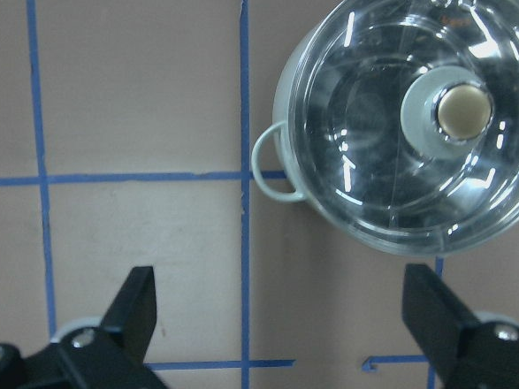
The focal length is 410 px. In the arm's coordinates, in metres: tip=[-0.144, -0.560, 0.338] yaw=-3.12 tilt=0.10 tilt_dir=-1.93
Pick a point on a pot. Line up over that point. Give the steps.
Pot: pixel (445, 49)
Where the gripper would land: (258, 191)
Gap right in the image ≈ 0.180 m
Gap up in the image ≈ 0.127 m
Image right, in the arm's axes = (cos(yaw), sin(yaw)) = (cos(-3.12), sin(-3.12)) = (-1.000, -0.022)
Image up, in the arm's axes = (-sin(yaw), cos(yaw)) = (0.022, -1.000)
Move = gap right × image right + gap up × image up = 0.180 × (-1.000, -0.022) + 0.127 × (0.022, -1.000) = (-0.177, -0.131) m
New position = tip + move = (-0.144, -0.560) + (-0.177, -0.131) = (-0.321, -0.691) m
Length of the move = √((-0.177)² + (-0.131)²) = 0.220 m
Already lined up (within 0.02 m)? 0.220 ≥ 0.02, so no
